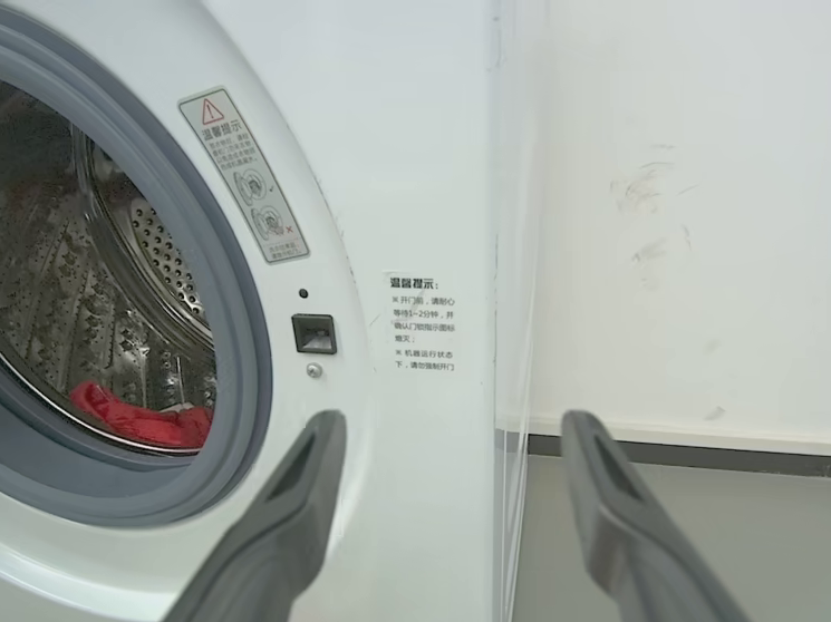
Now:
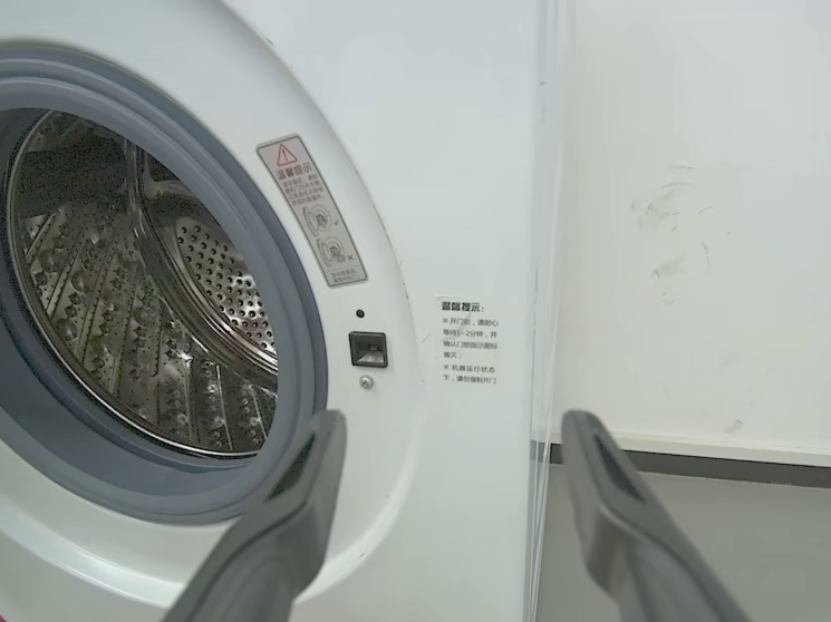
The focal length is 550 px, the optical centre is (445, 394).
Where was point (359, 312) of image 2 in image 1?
[302, 292]
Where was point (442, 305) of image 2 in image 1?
[391, 282]
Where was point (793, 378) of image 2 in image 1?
[775, 364]
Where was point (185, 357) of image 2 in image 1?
[142, 347]
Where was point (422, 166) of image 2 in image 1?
[362, 120]
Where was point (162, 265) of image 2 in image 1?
[116, 251]
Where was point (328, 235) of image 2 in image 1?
[263, 204]
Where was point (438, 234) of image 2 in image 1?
[384, 199]
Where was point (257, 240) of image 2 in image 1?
[183, 210]
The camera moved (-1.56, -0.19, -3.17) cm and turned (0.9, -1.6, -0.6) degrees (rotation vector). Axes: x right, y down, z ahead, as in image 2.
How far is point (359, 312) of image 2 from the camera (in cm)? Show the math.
Same point in image 1: (302, 292)
Lens distortion: small
With the camera's turn undone = (302, 292) rotated by (-0.9, 1.6, 0.6) degrees = (320, 300)
Parallax in x = 320 - 359 = -39 px
Pixels from centre = 320 - 445 = -125 px
Depth = (focal length * move right - pixels from centre * move ahead) / parallax = (550 * (-1.56) - (-125) * (-3.17)) / (-39) = (-858 - 396.25) / (-39) = -1254.25 / (-39) = 32.2 cm
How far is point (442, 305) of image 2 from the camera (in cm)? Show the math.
Same point in image 1: (391, 282)
Lens distortion: small
With the camera's turn undone = (391, 282) rotated by (-0.9, 1.6, 0.6) degrees = (408, 291)
Parallax in x = 408 - 442 = -34 px
Pixels from centre = 408 - 445 = -37 px
Depth = (focal length * move right - pixels from centre * move ahead) / parallax = (550 * (-1.56) - (-37) * (-3.17)) / (-34) = (-858 - 117.29) / (-34) = -975.29 / (-34) = 28.7 cm
